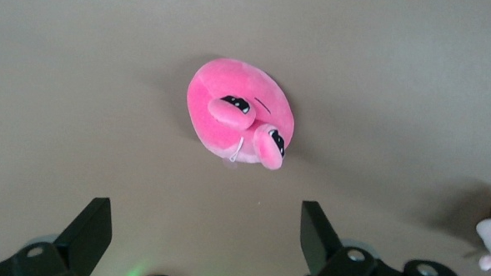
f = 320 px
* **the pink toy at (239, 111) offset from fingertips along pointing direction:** 9.8 in
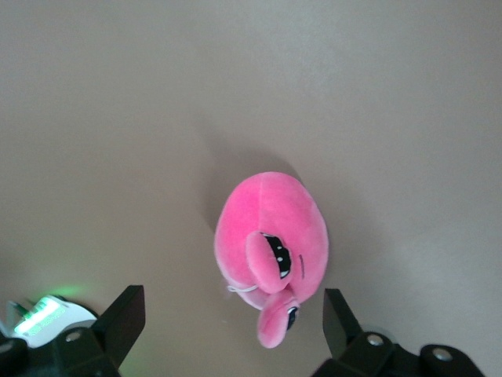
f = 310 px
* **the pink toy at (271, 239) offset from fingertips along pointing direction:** 6.0 in
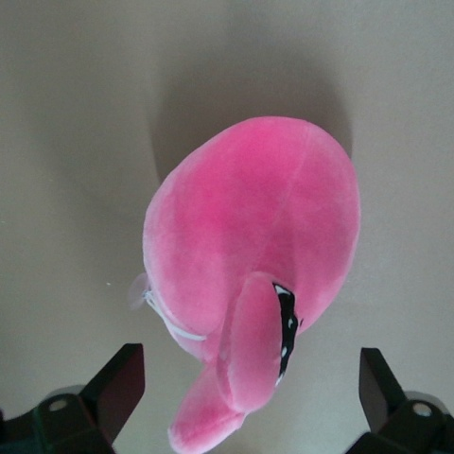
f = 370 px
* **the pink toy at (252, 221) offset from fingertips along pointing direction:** 1.3 in
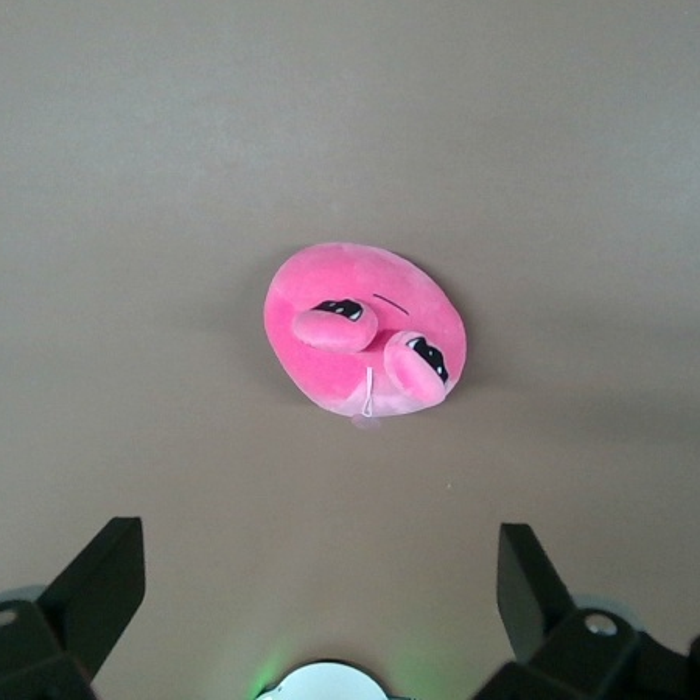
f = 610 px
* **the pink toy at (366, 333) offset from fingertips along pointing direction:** 10.8 in
